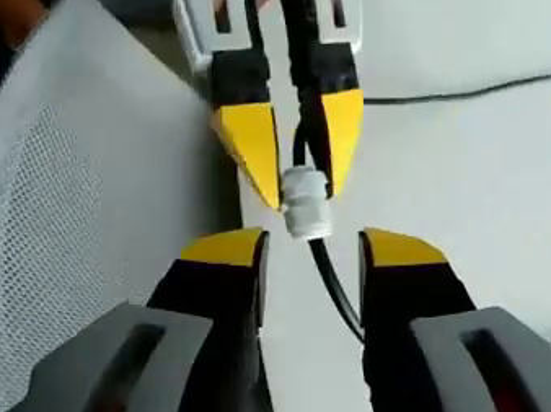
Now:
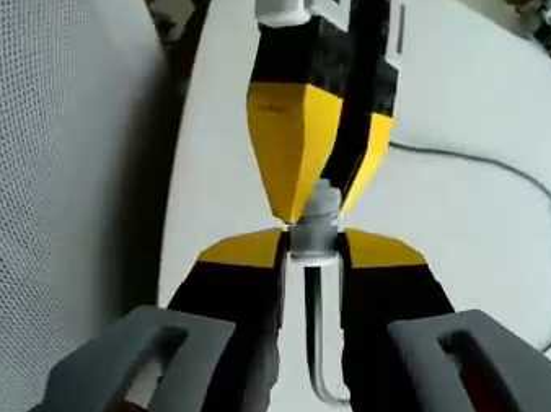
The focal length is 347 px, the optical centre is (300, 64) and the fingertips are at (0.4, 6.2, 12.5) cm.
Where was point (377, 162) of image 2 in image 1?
[353, 136]
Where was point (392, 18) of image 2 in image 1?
[318, 1]
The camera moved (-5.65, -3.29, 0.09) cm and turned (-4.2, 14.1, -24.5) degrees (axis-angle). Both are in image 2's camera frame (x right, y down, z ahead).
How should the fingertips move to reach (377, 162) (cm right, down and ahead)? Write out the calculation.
Same point in image 1: (353, 136)
Lens distortion: small
Corrected for the turn = (353, 136) rotated by (4.2, -14.1, 24.5) degrees = (241, 108)
Parallax in x = 241 - 377 = -136 px
Pixels from centre = 241 - 300 = -59 px
Depth = (focal length * move right - pixels from centre * move ahead) / parallax = (347 * (-5.65) - (-59) * 0.09) / (-136) = (-1960.55 - (-5.31)) / (-136) = -1955.24 / (-136) = 14.4 cm
Right of the camera: about 3.3 cm
Down from the camera: about 4.2 cm
From the fingertips = (right, down, depth) - fingertips = (3.3, 4.2, 14.4) - (0.4, 6.2, 12.5) = (2.9, -2.0, 1.9) cm
Between the fingers? no
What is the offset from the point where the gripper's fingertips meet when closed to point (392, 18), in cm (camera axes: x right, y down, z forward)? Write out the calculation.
Same point in image 1: (318, 1)
Lens distortion: small
Corrected for the turn = (318, 1) rotated by (4.2, -14.1, 24.5) degrees = (265, -30)
Parallax in x = 265 - 392 = -127 px
Pixels from centre = 265 - 300 = -35 px
Depth = (focal length * move right - pixels from centre * move ahead) / parallax = (347 * (-5.65) - (-35) * 0.09) / (-127) = (-1960.55 - (-3.15)) / (-127) = -1957.4 / (-127) = 15.4 cm
Right of the camera = (x - centre x) * depth / focal length = (392 - 300) * 15.4 / 347 = 4.1 cm
Down from the camera = (y - centre y) * depth / focal length = (18 - 64) * 15.4 / 347 = -2.0 cm
From the fingertips = (right, down, depth) - fingertips = (4.1, -2.0, 15.4) - (0.4, 6.2, 12.5) = (3.7, -8.2, 2.9) cm
Between the fingers? no
